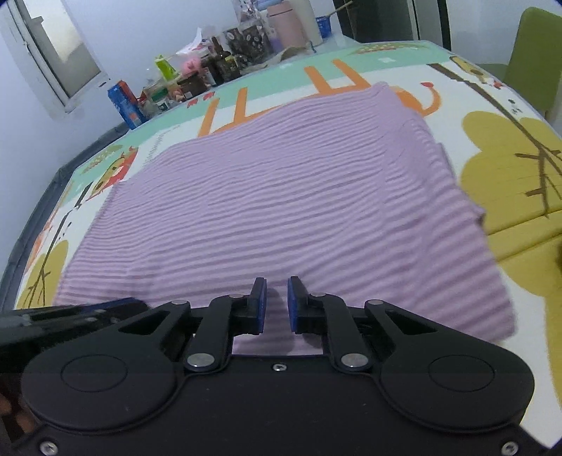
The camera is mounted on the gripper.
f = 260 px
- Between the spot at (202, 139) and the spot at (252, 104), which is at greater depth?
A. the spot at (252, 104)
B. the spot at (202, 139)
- A.
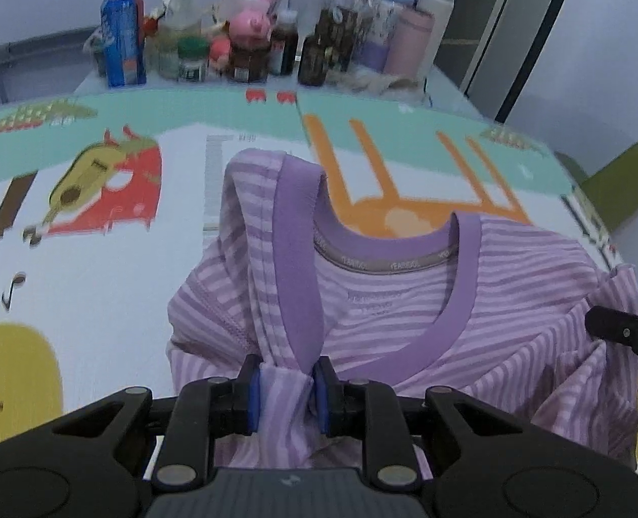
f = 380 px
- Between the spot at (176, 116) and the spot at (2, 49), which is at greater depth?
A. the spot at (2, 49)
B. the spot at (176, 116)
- A.
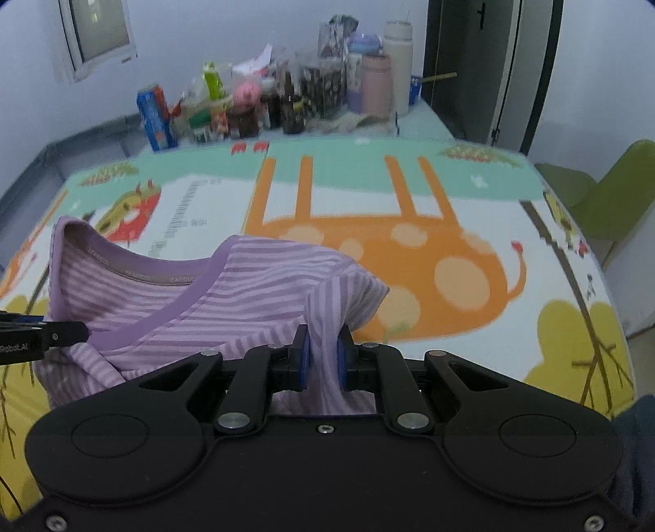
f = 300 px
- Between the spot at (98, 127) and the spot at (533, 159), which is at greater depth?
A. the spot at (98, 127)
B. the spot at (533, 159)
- B.
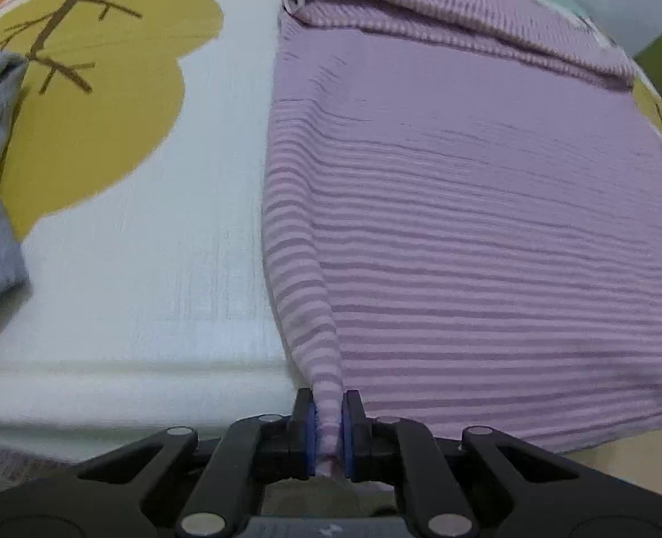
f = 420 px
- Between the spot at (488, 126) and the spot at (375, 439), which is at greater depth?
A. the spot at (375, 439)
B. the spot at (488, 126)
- B.
